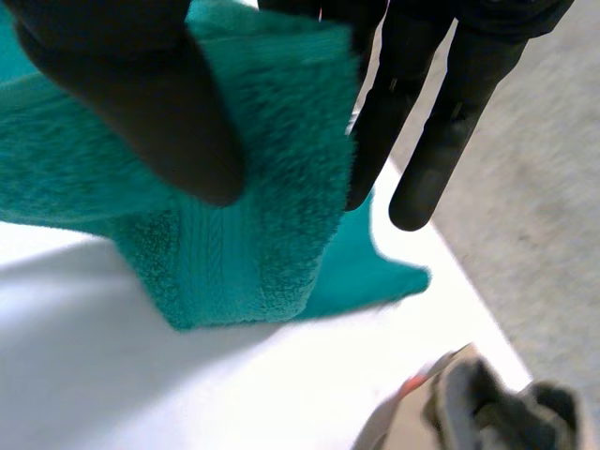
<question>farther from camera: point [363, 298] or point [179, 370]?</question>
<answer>Between point [363, 298] and point [179, 370], the greater distance from the camera belongs to point [363, 298].</answer>
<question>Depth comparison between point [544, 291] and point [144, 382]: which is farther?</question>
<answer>Comparing how far point [544, 291] and point [144, 382] are from the camera, the farther is point [544, 291].</answer>
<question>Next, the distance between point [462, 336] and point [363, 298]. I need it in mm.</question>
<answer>The estimated distance from point [363, 298] to point [462, 336] is 209 mm.</answer>
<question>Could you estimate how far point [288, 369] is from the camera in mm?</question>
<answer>Looking through the camera, point [288, 369] is about 245 mm away.</answer>
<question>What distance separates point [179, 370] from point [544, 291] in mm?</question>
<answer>The segment joining point [179, 370] and point [544, 291] has a length of 568 mm.</answer>
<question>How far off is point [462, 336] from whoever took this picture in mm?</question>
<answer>Point [462, 336] sits 471 mm from the camera.</answer>
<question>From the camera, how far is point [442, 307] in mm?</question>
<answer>From the viewpoint of this photo, point [442, 307] is 474 mm away.</answer>
